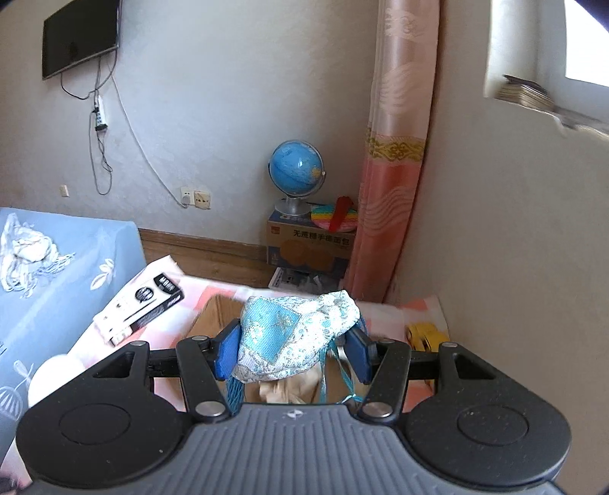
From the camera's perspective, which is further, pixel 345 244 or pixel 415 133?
pixel 345 244

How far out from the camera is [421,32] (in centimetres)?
46.0

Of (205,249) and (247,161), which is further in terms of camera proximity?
(205,249)

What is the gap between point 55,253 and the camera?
62.7 cm

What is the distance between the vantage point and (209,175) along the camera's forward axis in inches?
48.80

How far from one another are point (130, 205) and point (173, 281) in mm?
1269

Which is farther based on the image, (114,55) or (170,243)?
(170,243)

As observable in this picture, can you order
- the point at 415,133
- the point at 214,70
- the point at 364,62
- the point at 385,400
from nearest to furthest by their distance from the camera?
the point at 385,400 < the point at 415,133 < the point at 364,62 < the point at 214,70

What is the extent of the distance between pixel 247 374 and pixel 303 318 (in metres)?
0.036

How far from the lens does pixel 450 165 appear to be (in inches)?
19.17

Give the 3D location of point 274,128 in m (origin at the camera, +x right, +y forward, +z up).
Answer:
(-0.086, 1.069, 0.542)

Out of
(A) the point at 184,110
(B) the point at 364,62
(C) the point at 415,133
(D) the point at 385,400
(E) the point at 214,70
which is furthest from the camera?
(A) the point at 184,110

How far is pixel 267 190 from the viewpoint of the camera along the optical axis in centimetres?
123.2

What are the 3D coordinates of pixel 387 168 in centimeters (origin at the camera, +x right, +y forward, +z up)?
(23.7, 67.6, 23.9)

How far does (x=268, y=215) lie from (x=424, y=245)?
2.701 ft

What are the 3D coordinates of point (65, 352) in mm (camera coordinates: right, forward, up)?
(-645, 569, -255)

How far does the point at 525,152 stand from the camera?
233mm

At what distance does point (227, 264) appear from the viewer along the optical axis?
1.402 meters

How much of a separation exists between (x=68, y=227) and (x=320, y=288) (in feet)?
3.257

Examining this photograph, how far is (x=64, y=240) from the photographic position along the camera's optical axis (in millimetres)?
696

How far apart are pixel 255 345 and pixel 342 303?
0.151 feet

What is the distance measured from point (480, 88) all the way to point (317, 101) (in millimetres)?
763

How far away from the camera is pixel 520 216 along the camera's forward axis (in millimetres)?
249
